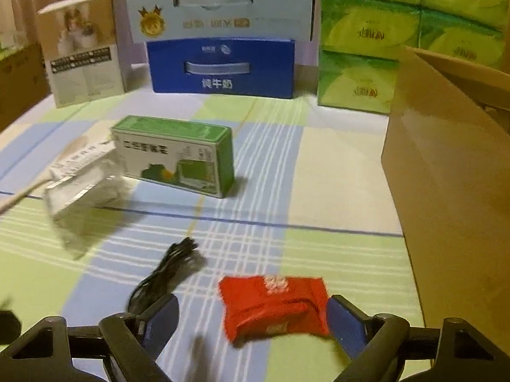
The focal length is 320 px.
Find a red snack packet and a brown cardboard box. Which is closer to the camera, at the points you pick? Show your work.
Red snack packet: at (261, 305), depth ≈ 18.1 cm
Brown cardboard box: at (498, 224), depth ≈ 10.9 cm
Depths: 10.9 < 18.1
Closer to the camera: brown cardboard box
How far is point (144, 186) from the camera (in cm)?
29.8
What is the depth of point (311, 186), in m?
0.293
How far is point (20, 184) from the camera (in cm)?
31.0
